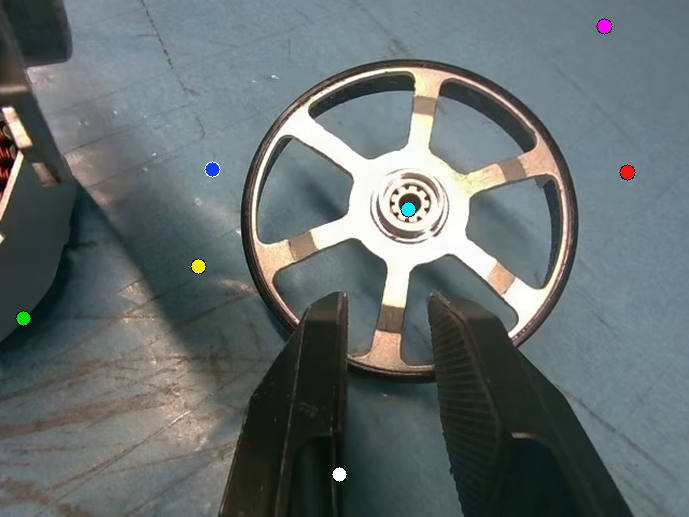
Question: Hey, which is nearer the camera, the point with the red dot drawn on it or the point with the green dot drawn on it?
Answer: The point with the green dot drawn on it.

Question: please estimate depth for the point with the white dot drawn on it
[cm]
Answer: 6.0 centimetres.

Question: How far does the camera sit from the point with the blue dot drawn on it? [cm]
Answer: 13.7 centimetres.

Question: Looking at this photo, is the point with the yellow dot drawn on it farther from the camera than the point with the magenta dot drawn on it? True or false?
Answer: False.

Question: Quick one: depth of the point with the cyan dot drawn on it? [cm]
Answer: 10.5 centimetres.

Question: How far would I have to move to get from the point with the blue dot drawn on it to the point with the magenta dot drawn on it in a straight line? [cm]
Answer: 21.4 centimetres.

